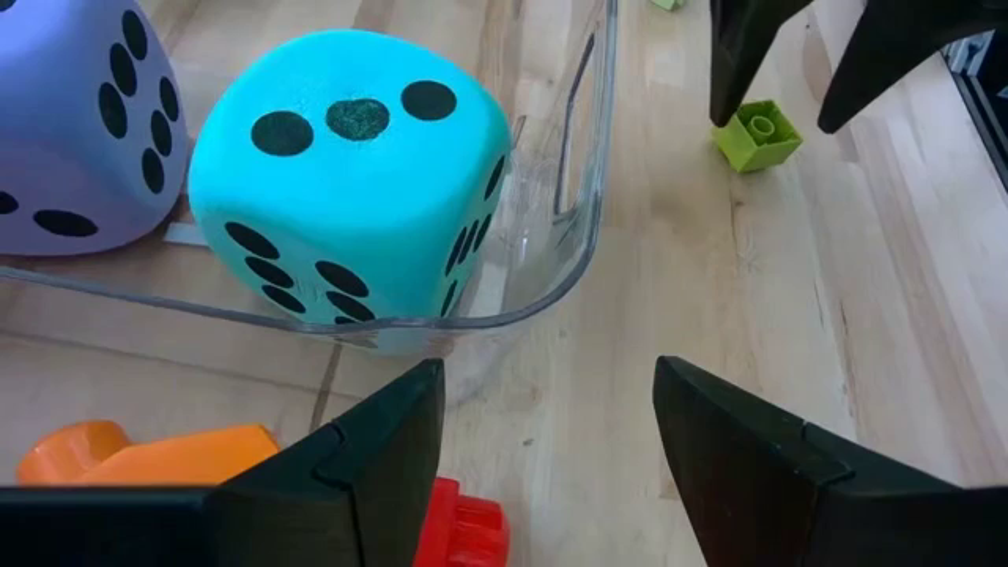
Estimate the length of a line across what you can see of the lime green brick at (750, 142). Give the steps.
True size ≈ 3.8 cm
Edge pixels: (729, 160), (784, 116)
Apparent size = sqrt((784 - 729)^2 + (160 - 116)^2) = 70 px
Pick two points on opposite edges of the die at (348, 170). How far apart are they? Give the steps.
True size ≈ 10.1 cm
Edge pixels: (290, 313), (401, 42)
Apparent size = sqrt((401 - 290)^2 + (313 - 42)^2) = 293 px
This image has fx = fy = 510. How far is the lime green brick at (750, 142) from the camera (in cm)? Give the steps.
Distance from the camera = focal length * true size / apparent size = 510 * 3.8 / 70 = 27.7 cm
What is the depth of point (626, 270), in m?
0.24
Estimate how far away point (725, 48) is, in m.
0.23
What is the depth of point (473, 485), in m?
0.18
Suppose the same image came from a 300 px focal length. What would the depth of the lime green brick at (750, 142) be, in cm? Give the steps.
Distance from the camera = focal length * true size / apparent size = 300 * 3.8 / 70 = 16.3 cm
